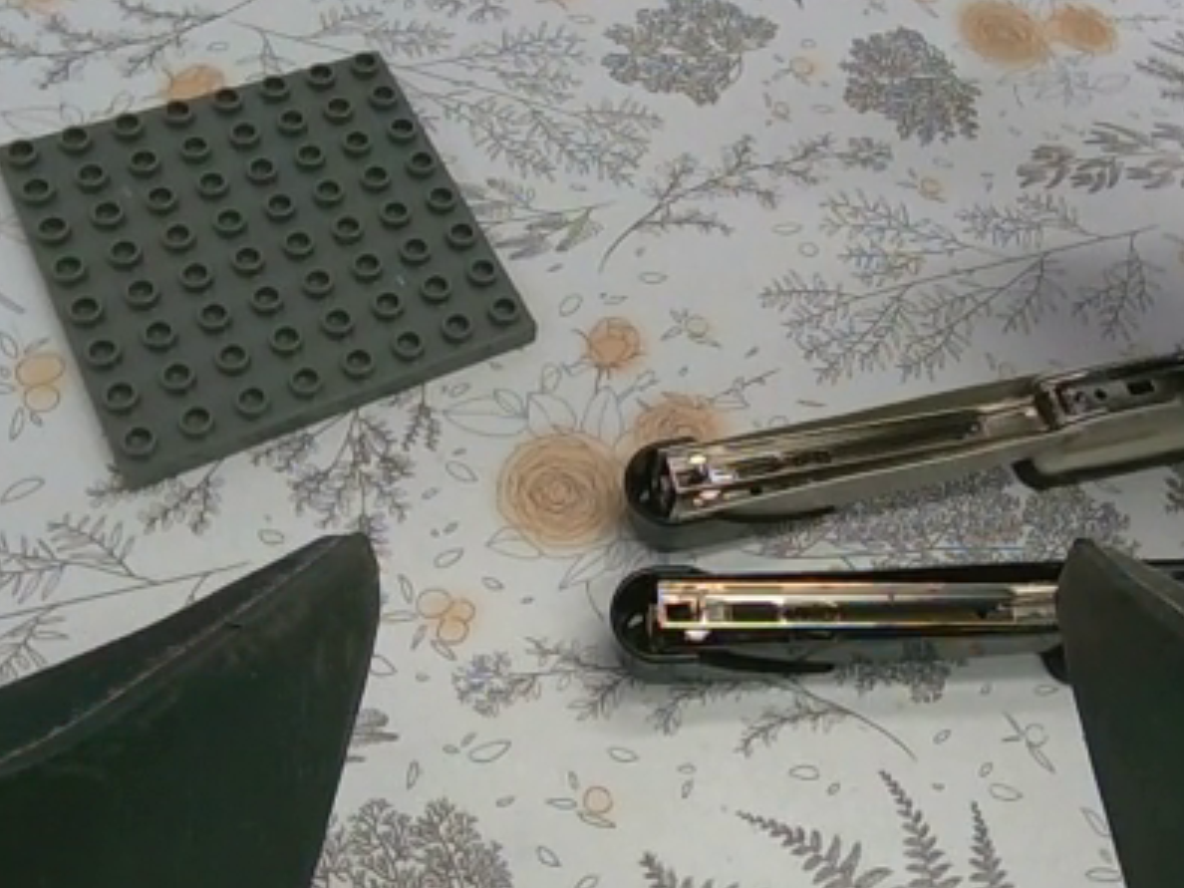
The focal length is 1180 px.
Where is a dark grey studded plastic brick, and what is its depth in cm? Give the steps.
Location: (264, 258)
Edge pixels: (65, 319), (449, 177)
Size in pixels = √((449 - 65)² + (319 - 177)²) = 409 px
Real size ≈ 12.4 cm
Distance from the camera = focal length × real size / size in pixels = 1180 × 12.4 / 409 = 35.8 cm
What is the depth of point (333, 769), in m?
0.14
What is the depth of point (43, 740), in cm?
8.1
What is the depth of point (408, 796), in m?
0.31
